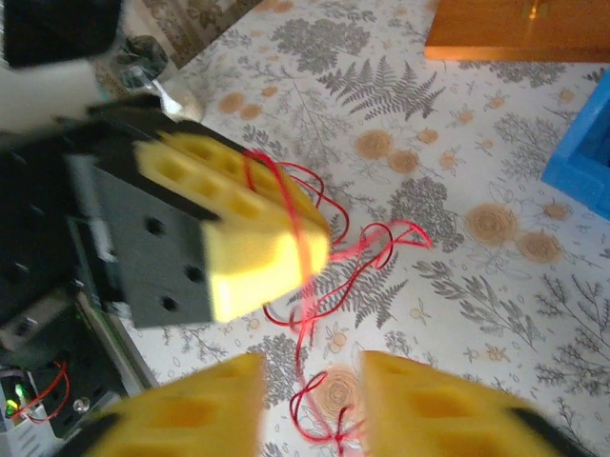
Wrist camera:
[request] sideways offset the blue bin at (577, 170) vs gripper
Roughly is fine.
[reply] 197 millimetres right.
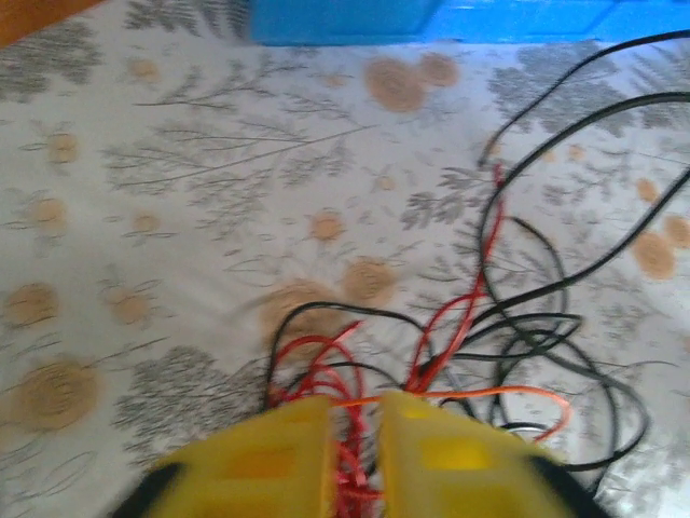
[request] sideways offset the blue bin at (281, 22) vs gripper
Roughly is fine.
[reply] 39 millimetres left.
